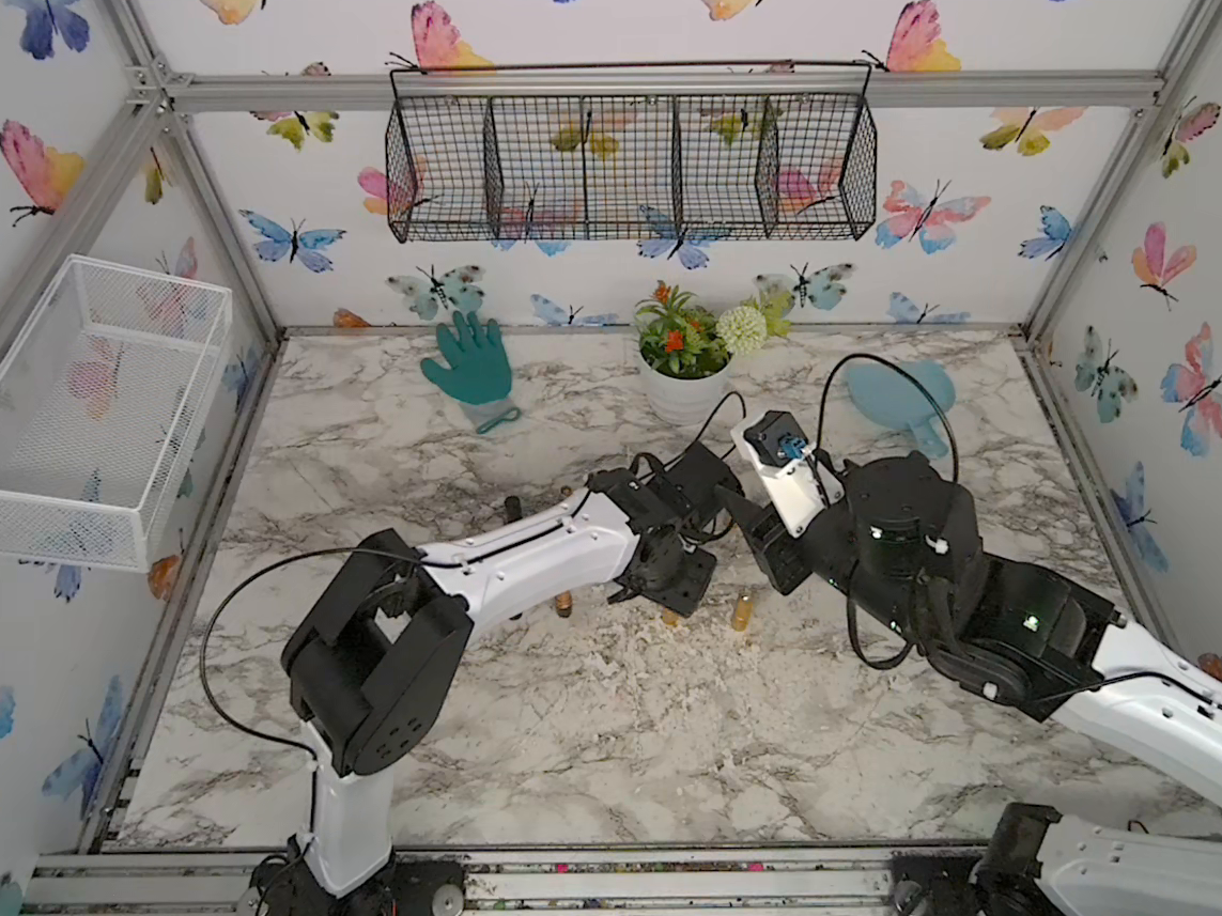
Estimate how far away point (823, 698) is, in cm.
88.1
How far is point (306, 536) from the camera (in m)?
1.008
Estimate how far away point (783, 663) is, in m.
0.908
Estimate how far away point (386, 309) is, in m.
1.250
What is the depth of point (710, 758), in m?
0.841
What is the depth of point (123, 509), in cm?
62.0
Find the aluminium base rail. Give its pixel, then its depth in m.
(74, 907), 0.763 m
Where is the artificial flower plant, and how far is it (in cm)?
(678, 336), 100.0 cm
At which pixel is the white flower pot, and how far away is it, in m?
(686, 401), 1.074 m
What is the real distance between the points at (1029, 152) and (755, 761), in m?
0.828
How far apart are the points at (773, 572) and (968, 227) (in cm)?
75.0
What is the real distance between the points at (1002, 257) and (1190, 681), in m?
0.845
